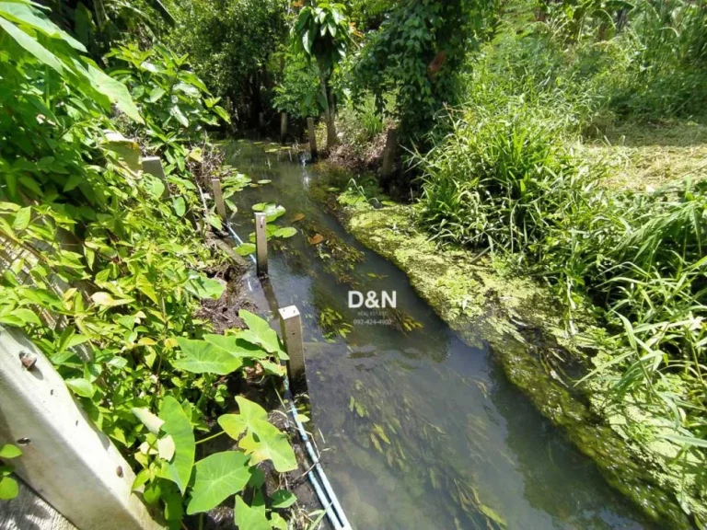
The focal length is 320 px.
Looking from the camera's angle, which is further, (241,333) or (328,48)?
(328,48)

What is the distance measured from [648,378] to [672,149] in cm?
310

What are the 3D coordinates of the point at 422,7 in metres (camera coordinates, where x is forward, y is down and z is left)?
(4.02, -3.20, -0.85)

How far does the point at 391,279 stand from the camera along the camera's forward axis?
3350 mm

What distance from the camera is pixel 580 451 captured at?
184cm

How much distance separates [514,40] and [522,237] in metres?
4.07

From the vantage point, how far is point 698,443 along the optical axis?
132cm

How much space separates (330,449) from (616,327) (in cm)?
227

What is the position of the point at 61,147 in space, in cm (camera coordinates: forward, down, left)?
(112, -41, 101)

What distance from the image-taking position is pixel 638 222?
8.40ft

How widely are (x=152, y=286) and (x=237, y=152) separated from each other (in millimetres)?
7556

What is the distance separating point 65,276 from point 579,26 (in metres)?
8.73

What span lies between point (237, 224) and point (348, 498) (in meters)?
3.67

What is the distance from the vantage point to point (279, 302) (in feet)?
9.95

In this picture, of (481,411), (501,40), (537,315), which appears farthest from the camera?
(501,40)

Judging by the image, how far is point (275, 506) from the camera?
1338 millimetres

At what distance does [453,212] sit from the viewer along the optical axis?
3.65 meters

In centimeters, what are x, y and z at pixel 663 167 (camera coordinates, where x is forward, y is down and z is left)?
(317, -96, -304)

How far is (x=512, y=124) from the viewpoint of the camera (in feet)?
11.3

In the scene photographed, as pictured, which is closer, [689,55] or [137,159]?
[137,159]

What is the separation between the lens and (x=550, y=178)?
126 inches

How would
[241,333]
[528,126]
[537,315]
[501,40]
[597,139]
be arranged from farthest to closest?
[501,40]
[597,139]
[528,126]
[537,315]
[241,333]

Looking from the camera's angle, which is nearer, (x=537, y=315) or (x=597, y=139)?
(x=537, y=315)
